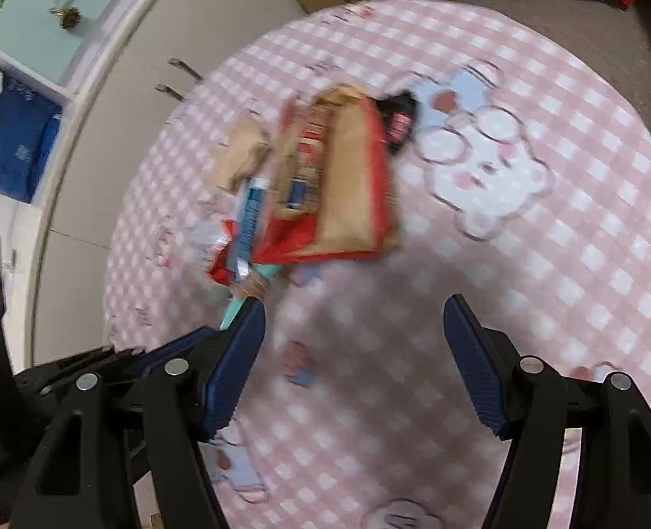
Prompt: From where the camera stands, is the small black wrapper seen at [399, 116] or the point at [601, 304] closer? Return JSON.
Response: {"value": "point at [601, 304]"}

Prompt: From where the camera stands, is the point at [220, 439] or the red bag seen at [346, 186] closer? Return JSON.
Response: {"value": "red bag seen at [346, 186]"}

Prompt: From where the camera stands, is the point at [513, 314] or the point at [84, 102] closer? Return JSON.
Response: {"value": "point at [513, 314]"}

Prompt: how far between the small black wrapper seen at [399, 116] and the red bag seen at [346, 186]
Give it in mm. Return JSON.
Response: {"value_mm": 69}

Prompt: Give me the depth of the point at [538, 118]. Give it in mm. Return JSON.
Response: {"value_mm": 162}

